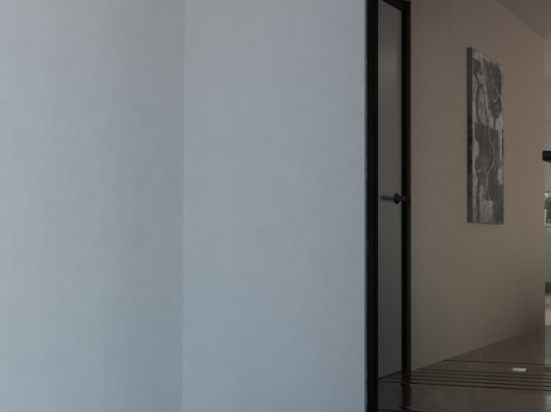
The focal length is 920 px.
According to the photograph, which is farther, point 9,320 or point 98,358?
point 98,358

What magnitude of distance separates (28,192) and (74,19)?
24.8 inches

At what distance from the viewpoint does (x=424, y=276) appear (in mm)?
5309

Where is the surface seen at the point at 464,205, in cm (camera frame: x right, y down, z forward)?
(124, 0, 597)

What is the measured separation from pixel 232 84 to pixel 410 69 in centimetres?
176

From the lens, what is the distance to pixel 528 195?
743 cm

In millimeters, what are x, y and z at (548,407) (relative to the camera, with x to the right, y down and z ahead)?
(1197, 884, 3973)

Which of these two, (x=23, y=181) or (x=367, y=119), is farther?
(x=367, y=119)

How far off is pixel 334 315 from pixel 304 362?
222 millimetres

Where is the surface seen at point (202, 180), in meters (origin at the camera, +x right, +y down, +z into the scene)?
(-0.30, -0.10, 3.74)

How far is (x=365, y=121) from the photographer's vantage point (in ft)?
11.5

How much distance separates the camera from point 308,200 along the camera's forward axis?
358 cm

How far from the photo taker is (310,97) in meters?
3.59

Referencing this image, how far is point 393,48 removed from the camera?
5068mm

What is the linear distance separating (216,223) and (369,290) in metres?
0.68

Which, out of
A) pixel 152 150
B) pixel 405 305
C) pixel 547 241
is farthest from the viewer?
pixel 547 241

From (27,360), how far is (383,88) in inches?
110

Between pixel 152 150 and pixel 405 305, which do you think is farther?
pixel 405 305

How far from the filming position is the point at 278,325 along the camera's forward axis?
11.8 feet

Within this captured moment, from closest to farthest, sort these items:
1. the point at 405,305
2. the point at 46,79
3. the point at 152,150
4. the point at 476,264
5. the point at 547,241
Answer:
the point at 46,79 < the point at 152,150 < the point at 405,305 < the point at 476,264 < the point at 547,241

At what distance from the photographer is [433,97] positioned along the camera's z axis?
5.49 m

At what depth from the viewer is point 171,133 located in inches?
145

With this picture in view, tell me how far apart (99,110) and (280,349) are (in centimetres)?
117
